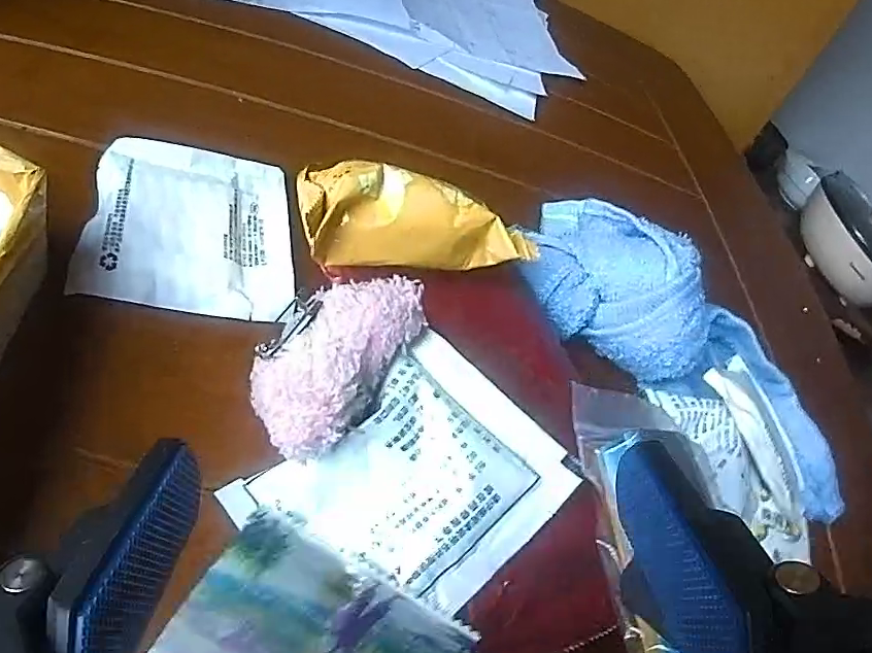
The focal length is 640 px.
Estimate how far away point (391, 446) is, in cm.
16.8
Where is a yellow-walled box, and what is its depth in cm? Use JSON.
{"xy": [29, 224], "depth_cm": 15.4}
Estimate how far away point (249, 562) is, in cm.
15.0
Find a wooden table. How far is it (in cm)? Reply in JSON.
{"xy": [91, 59], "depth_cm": 26.8}
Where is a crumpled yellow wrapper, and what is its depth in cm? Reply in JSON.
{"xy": [400, 213], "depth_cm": 20.2}
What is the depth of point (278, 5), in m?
0.367
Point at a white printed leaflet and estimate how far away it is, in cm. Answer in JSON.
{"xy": [441, 471], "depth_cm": 16.8}
